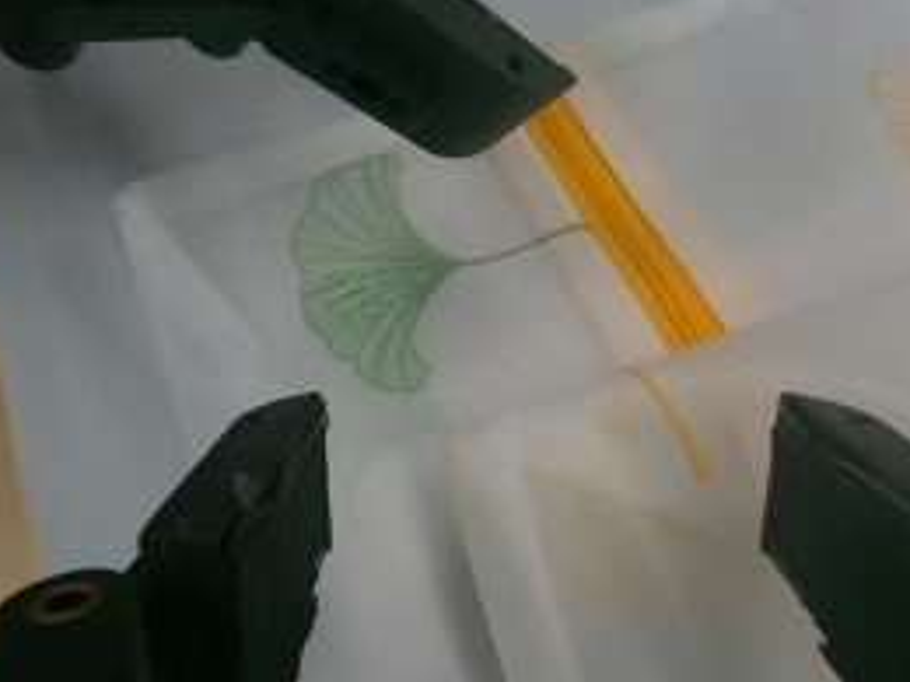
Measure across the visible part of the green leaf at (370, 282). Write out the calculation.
Actual span ~ 3.0 cm
Edges: (317, 331), (421, 237)
Span in the image = sqrt((421 - 317)**2 + (331 - 237)**2) = 140 px
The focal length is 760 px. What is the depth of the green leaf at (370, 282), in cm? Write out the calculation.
Depth = focal length * actual span / span in the image = 760 * 3.0 / 140 = 16.3 cm
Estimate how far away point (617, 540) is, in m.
0.126
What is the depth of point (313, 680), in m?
0.125
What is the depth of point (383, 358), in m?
0.149
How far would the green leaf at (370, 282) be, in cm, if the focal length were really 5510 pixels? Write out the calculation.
Depth = focal length * actual span / span in the image = 5510 * 3.0 / 140 = 118.1 cm
